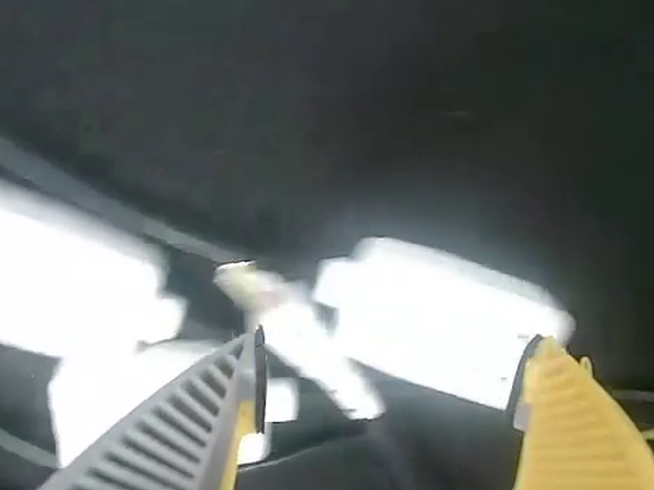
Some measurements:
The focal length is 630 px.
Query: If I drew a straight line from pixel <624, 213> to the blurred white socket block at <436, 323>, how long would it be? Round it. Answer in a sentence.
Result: Taking depth into account, pixel <624, 213> and the blurred white socket block at <436, 323> are 5 cm apart.
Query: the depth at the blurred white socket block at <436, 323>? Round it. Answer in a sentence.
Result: The blurred white socket block at <436, 323> is at a depth of 15 cm.
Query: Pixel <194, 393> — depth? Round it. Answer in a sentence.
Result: The estimated depth of pixel <194, 393> from the camera is 11 cm.
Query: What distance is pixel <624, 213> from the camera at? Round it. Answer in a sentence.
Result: By my estimate, pixel <624, 213> is 15 cm from the camera.
